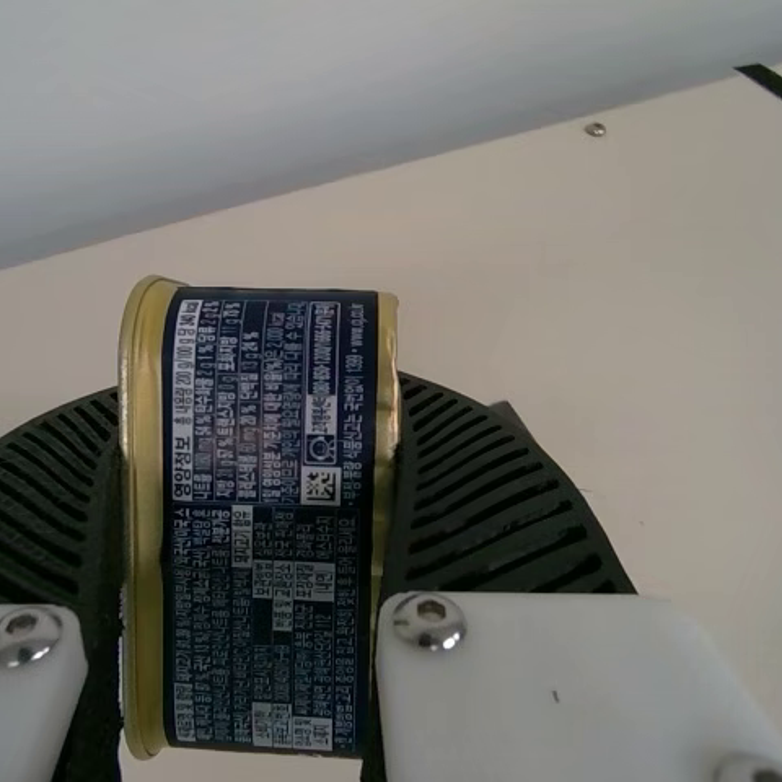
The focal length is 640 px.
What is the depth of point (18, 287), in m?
0.374
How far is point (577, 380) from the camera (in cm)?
33.2
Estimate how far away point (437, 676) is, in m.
0.061
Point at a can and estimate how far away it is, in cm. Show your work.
Location: (261, 395)
Endpoints: (259, 289), (259, 750)
Apparent span = 750 - 289 = 461 px
Actual span ≈ 8.0 cm
Distance = focal length * actual span / apparent span = 640 * 8.0 / 461 = 11.1 cm
